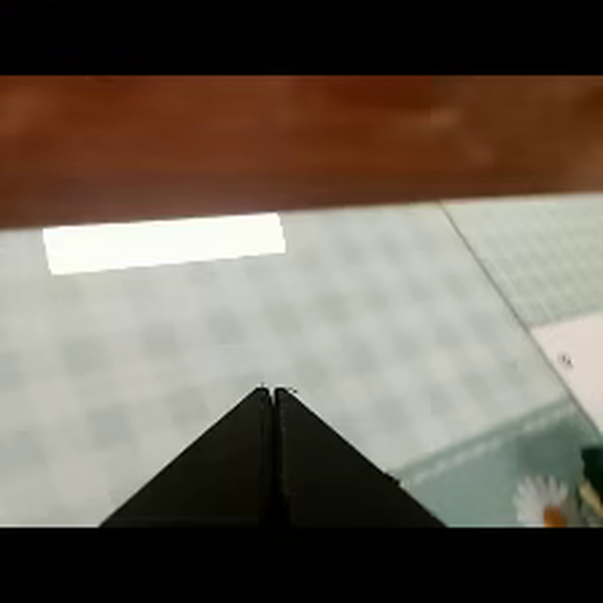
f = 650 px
depth reading for the point at (135,251): 69.5 cm.
the point at (351,399) camera depth: 72.2 cm.
dist the point at (60,246) to the point at (491,480): 54.3 cm.
